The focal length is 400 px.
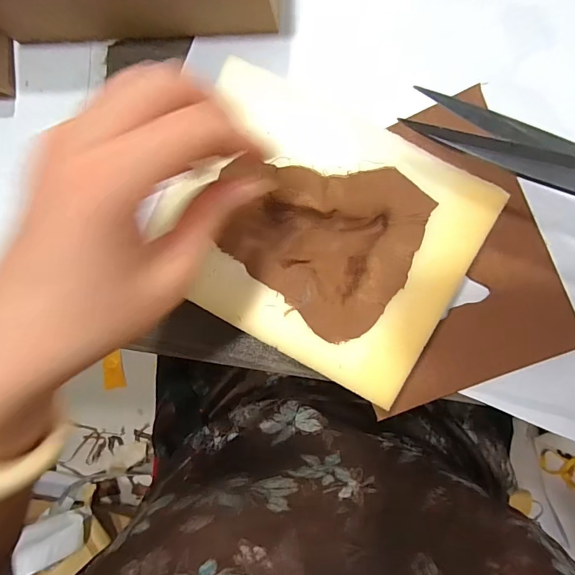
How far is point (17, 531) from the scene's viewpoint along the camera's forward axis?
0.274m

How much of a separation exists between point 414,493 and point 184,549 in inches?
4.82

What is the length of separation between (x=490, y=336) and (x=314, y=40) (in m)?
0.243

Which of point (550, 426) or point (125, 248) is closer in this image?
point (125, 248)

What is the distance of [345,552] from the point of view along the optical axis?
0.611 feet

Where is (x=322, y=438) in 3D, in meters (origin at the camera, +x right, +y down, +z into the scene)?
(0.023, 0.099, 0.261)

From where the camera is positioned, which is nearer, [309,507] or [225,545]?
[225,545]

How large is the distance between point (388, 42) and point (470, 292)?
7.28 inches

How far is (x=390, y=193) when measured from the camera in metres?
0.239

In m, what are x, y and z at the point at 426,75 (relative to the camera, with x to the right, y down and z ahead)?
(0.096, -0.145, 0.276)

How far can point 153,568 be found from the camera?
0.177 metres

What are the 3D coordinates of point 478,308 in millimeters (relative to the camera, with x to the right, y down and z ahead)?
(134, 14, 278)

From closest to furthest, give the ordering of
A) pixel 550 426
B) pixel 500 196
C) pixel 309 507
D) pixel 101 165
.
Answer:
pixel 101 165, pixel 309 507, pixel 500 196, pixel 550 426

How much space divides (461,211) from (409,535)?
0.575 ft

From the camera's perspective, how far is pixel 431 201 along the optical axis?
0.772 ft

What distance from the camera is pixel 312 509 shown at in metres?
0.207

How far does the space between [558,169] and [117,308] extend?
216mm

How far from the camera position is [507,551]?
19.1cm

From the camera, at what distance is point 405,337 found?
0.243 metres

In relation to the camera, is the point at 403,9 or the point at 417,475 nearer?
the point at 417,475

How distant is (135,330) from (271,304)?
0.106m

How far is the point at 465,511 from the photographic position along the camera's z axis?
8.25 inches

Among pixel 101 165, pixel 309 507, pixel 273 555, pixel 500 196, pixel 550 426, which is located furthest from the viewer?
pixel 550 426
